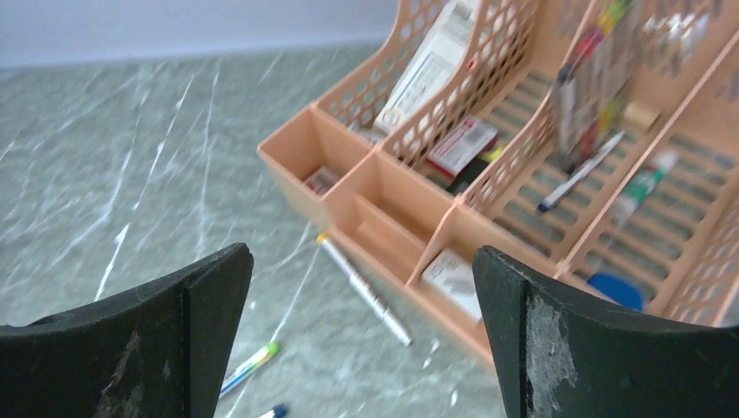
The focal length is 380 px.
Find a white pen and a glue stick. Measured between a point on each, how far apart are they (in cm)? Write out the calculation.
White pen: pixel (360, 285), depth ~ 33.0 cm
Glue stick: pixel (653, 171), depth ~ 34.4 cm
Gap in the image plane ~ 28.7 cm
Depth gap = 34.4 - 33.0 = 1.4 cm
Distance = sqrt(gap in the image plane**2 + depth gap**2) = sqrt(28.7**2 + 1.4**2) = 28.7 cm
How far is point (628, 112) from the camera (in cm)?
37.9
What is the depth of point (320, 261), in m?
0.357
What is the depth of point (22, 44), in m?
0.576
